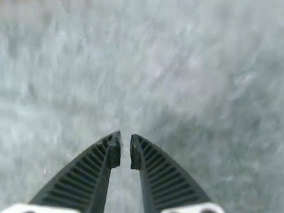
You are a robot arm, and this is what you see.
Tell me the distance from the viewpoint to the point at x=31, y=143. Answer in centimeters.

about 18.5 cm

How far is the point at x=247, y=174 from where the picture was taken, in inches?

about 6.7 in

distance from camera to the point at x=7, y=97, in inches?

about 7.8 in

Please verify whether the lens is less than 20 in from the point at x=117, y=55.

yep

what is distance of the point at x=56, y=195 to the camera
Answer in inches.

about 3.3 in

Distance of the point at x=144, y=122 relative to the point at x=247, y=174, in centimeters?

about 8.8 cm

